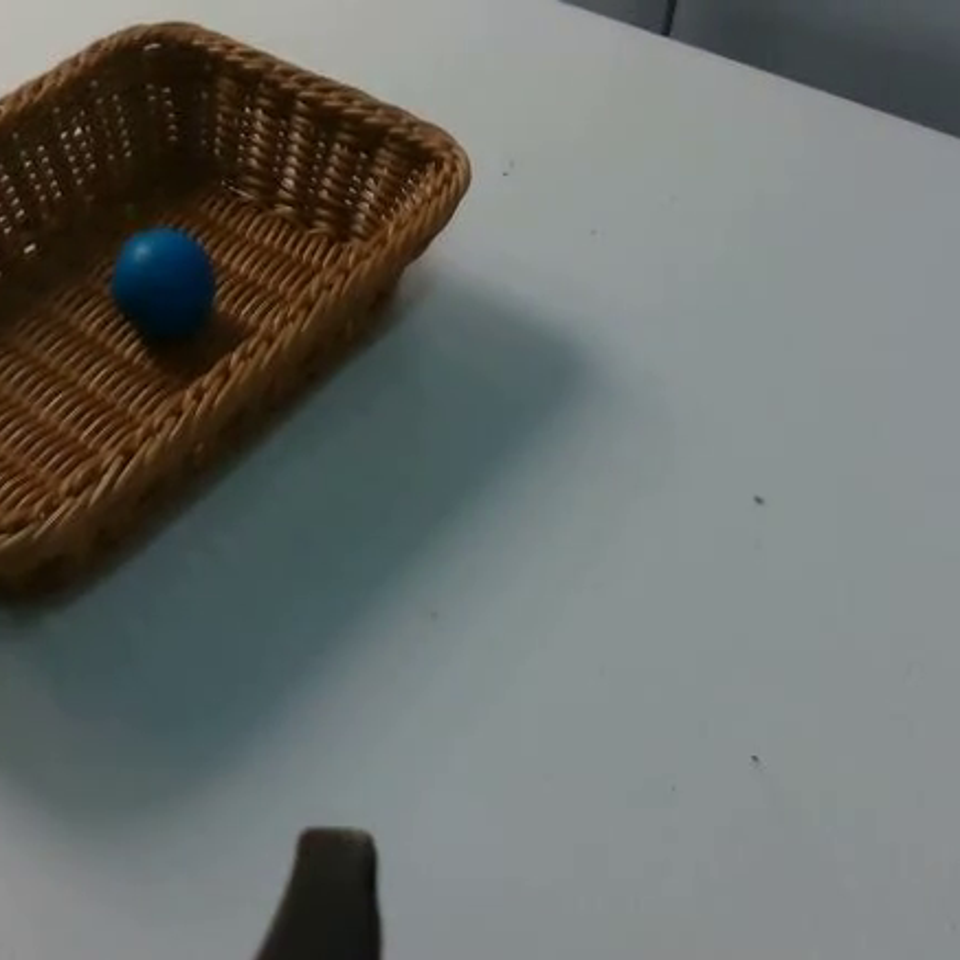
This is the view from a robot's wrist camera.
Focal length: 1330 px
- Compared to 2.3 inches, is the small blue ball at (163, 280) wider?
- Nope.
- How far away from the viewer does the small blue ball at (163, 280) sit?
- 54.2 centimetres.
